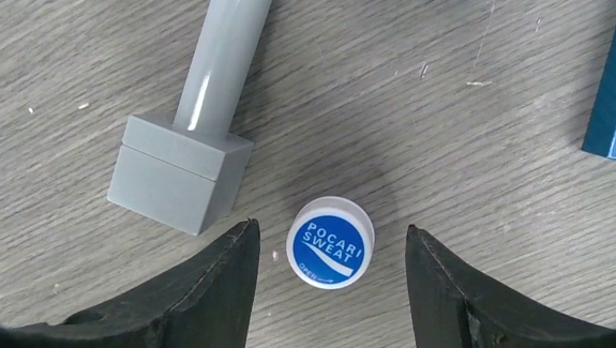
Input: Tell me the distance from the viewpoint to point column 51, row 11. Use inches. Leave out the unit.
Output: 6.9
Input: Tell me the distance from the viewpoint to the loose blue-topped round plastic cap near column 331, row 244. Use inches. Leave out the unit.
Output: 6.1
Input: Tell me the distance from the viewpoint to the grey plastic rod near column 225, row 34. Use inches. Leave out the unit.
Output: 5.5
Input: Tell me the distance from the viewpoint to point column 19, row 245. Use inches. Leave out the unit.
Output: 7.6
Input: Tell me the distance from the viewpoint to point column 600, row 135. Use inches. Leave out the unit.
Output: 5.5
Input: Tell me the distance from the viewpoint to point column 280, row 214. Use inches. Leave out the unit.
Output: 6.8
